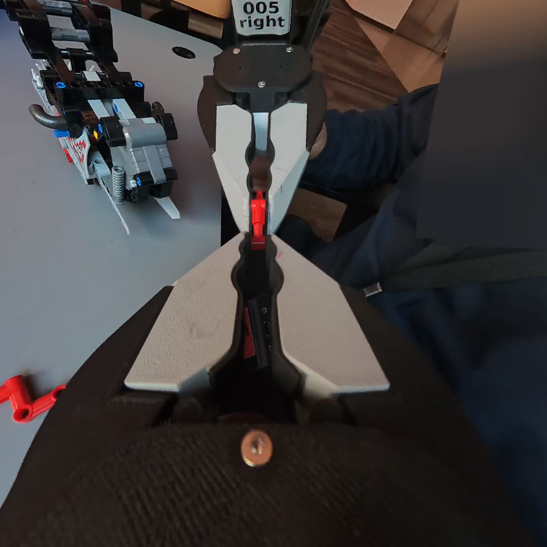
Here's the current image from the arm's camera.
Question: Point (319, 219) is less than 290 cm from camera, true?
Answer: yes

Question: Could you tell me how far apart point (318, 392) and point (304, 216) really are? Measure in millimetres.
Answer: About 1367 mm, straight-line.

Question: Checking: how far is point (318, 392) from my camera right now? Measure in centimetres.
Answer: 6.7 cm or so.

